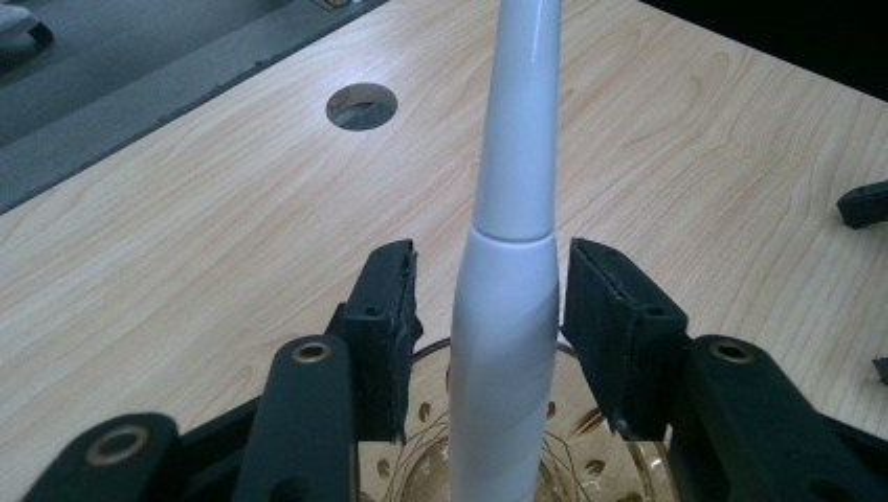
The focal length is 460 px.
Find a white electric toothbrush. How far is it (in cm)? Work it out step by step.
Position in the image: (503, 333)
Opposite edges: (466, 248), (556, 254)
Apparent size = sqrt((556 - 466)^2 + (254 - 248)^2) = 90 px
Real size: about 1.4 cm
Depth = focal length * real size / apparent size = 460 * 1.4 / 90 = 7.2 cm
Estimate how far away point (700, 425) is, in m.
0.065
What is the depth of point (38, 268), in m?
0.246
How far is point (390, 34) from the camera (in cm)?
36.0
